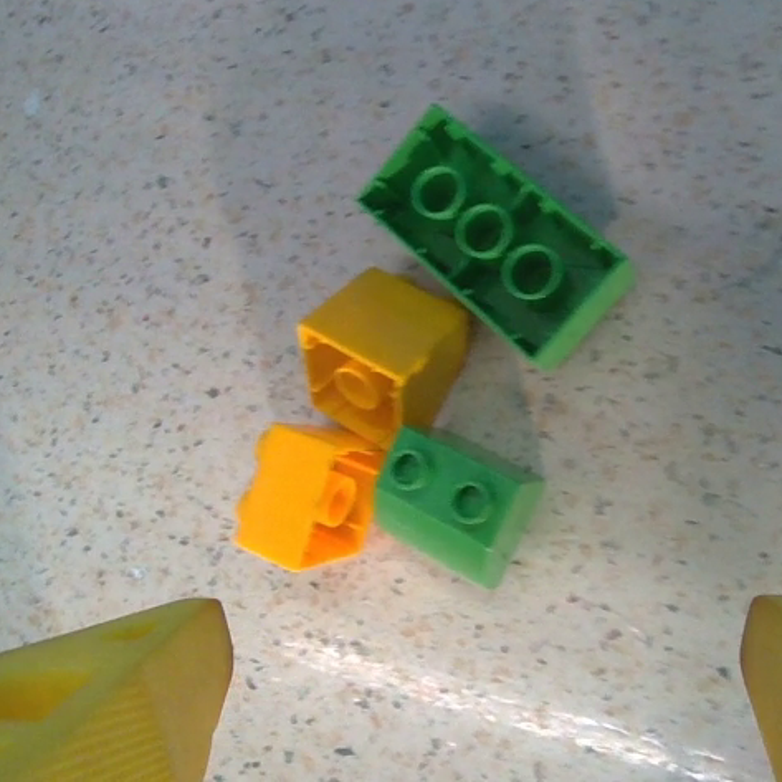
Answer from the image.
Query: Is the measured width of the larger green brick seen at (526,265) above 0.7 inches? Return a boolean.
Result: true
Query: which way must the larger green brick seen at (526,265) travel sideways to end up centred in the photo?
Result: left
